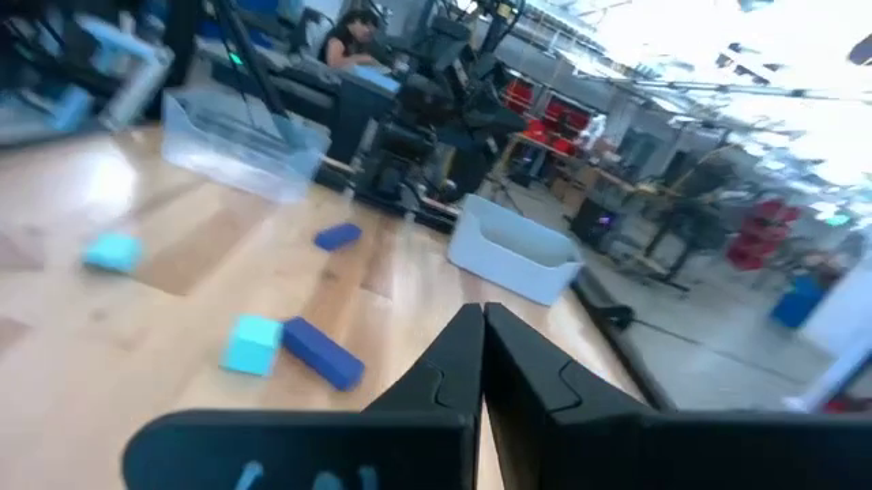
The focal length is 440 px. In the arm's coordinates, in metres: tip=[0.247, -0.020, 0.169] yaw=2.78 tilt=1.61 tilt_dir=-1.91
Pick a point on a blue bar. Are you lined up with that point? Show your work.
Blue bar: pixel (323, 353)
Going straight down, the gripper lands: below the picture
Offset right in the picture: about -0.037 m
Offset up in the picture: about 0.201 m
Picture right, in the arm's axes = (cos(yaw), sin(yaw)) = (cos(2.78), sin(2.78)) = (-0.935, 0.354)
Picture up, in the arm's axes = (-sin(yaw), cos(yaw)) = (-0.354, -0.935)
Move = offset right * picture right + offset up * picture up = -0.037 * (-0.935, 0.354) + 0.201 * (-0.354, -0.935) = (-0.037, -0.201) m
Target = tip + move = (0.247, -0.020) + (-0.037, -0.201) = (0.210, -0.221) m
Length of the move = sqrt((-0.037)^2 + (-0.201)^2) = 0.204 m
Lined up (within 0.02 m)? 0.204 >= 0.02, so no
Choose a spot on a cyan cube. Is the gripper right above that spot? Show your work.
Cyan cube: pixel (252, 345)
Going straight down, the gripper lands: below the picture
Offset right in the picture: about -0.083 m
Offset up in the picture: about 0.165 m
Picture right, in the arm's axes = (cos(yaw), sin(yaw)) = (cos(2.78), sin(2.78)) = (-0.935, 0.354)
Picture up, in the arm's axes = (-sin(yaw), cos(yaw)) = (-0.354, -0.935)
Move = offset right * picture right + offset up * picture up = -0.083 * (-0.935, 0.354) + 0.165 * (-0.354, -0.935) = (0.019, -0.184) m
Target = tip + move = (0.247, -0.020) + (0.019, -0.184) = (0.266, -0.204) m
Length of the move = sqrt(0.019^2 + (-0.184)^2) = 0.185 m
Lined up (within 0.02 m)? 0.185 >= 0.02, so no
